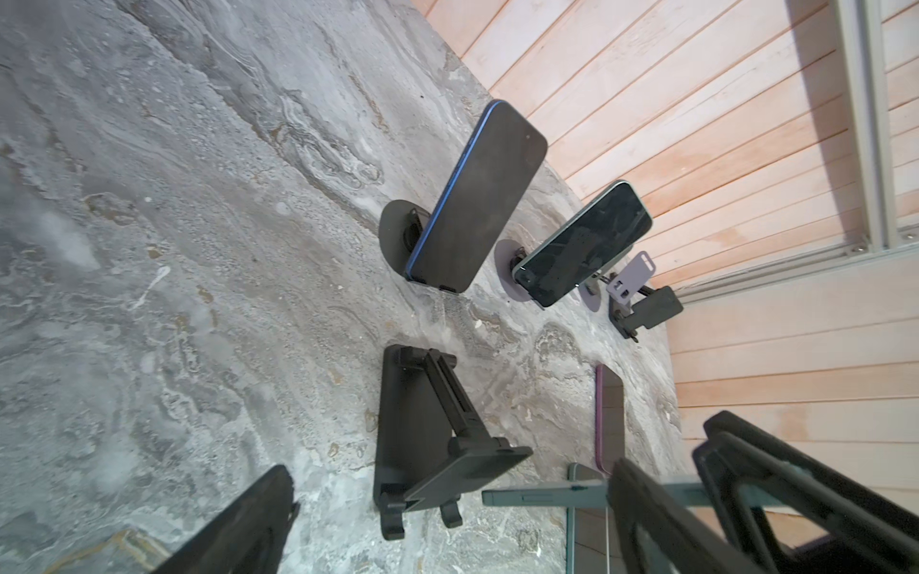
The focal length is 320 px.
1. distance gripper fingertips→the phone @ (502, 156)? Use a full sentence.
Measured from the fingertips, the phone @ (502, 156) is 21.4 cm away.
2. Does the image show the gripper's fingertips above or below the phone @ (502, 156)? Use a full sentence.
In the image, the gripper's fingertips are below the phone @ (502, 156).
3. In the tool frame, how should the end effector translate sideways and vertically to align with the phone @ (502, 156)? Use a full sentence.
The sideways and vertical offset from the gripper's axis to the phone @ (502, 156) is 3.9 cm to the right and 6.5 cm up.
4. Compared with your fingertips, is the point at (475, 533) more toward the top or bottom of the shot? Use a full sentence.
The point at (475, 533) is closer to the bottom edge than the fingertips.
